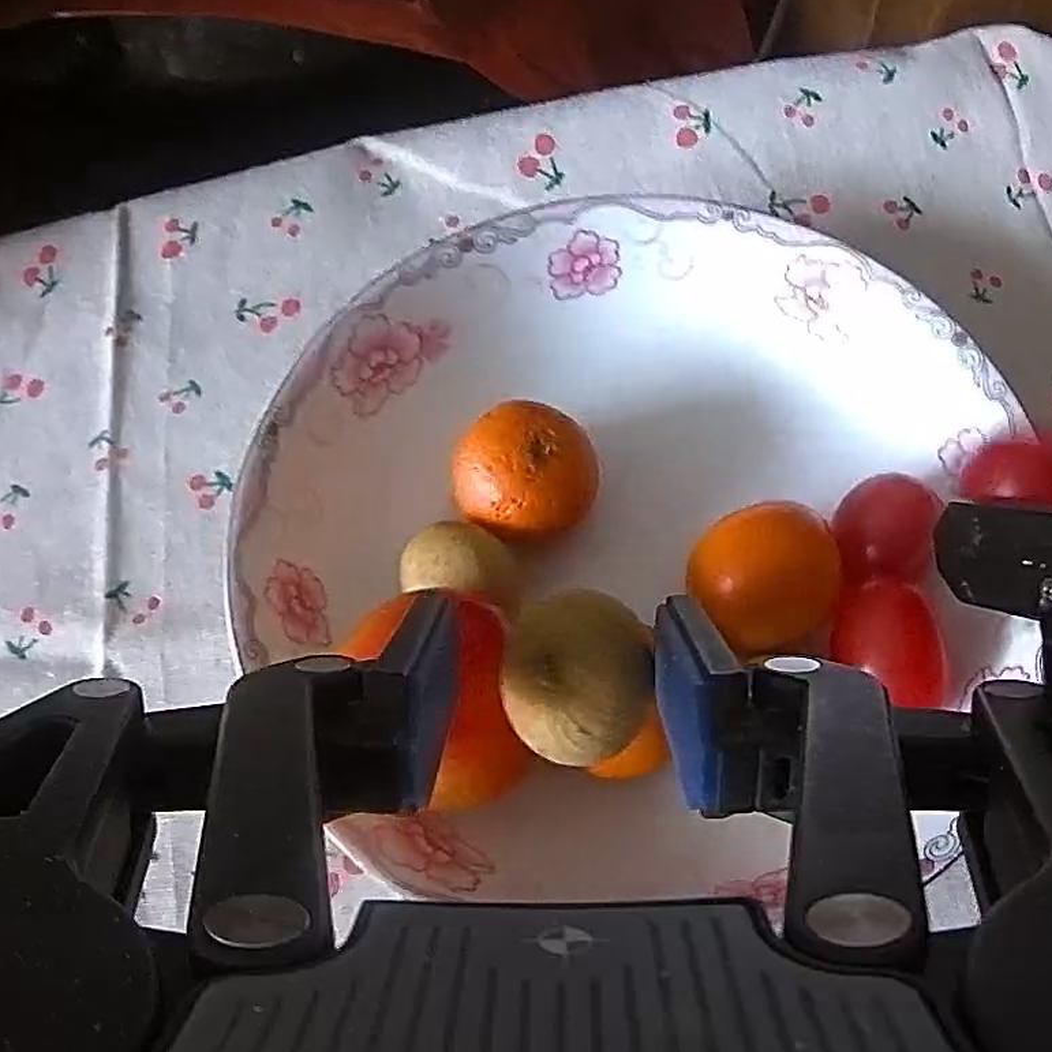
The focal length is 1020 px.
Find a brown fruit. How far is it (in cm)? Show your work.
Position in the image: (577, 654)
Edges: (577, 591), (577, 766)
Apparent span = 766 - 591 = 175 px
Real span ~ 2.7 cm
Depth = focal length * real span / apparent span = 1020 * 2.7 / 175 = 15.7 cm
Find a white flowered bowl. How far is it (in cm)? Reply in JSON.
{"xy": [737, 358], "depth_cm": 26.2}
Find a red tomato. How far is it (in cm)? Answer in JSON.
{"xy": [880, 622], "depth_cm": 19.8}
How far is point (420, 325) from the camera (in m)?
0.250
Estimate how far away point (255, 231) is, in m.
0.295
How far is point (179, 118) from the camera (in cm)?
35.8
